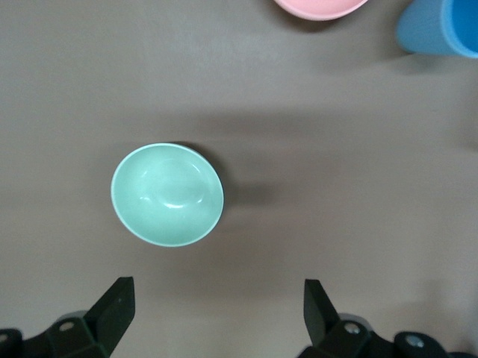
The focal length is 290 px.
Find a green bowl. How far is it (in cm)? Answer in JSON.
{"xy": [166, 189], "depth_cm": 38.9}
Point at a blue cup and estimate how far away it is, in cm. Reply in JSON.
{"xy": [434, 26], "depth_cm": 26.0}
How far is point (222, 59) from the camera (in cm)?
34.4
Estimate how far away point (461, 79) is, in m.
0.353
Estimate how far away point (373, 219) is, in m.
0.415
